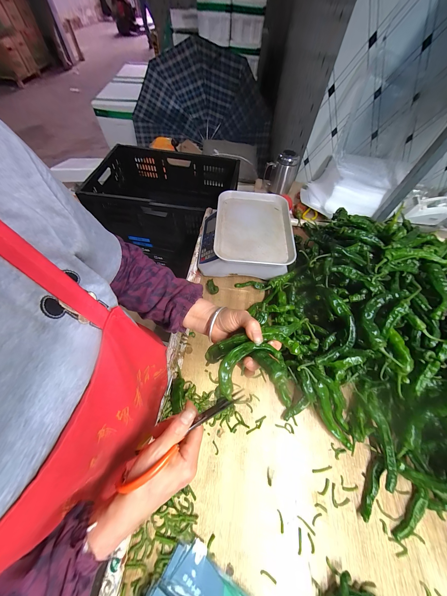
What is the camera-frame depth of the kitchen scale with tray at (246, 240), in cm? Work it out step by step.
Edge pixels: (199, 249), (296, 250)
Physical size parallel to the image plane ≈ 29.1 cm
Apparent size = √((296 - 199)² + (250 - 249)²) = 97 px
Focal length ≈ 200 px
Depth = focal length × physical size / apparent size = 200 × 29.1 / 97 = 60.0 cm
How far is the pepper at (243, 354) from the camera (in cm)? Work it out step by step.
Edge pixels: (219, 389), (271, 342)
Physical size parallel to the image plane ≈ 9.6 cm
Apparent size = √((271 - 219)² + (389 - 342)²) = 70 px
Depth = focal length × physical size / apparent size = 200 × 9.6 / 70 = 27.4 cm
